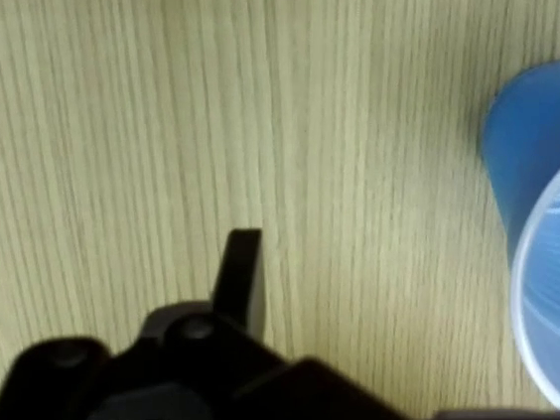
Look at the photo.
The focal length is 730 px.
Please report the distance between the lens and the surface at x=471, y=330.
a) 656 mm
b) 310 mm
b) 310 mm

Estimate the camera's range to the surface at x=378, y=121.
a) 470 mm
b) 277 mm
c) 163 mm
b) 277 mm

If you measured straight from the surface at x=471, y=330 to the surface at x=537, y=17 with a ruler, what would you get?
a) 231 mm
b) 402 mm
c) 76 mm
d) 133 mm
d) 133 mm

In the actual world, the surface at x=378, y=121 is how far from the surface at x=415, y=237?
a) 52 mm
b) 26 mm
a) 52 mm

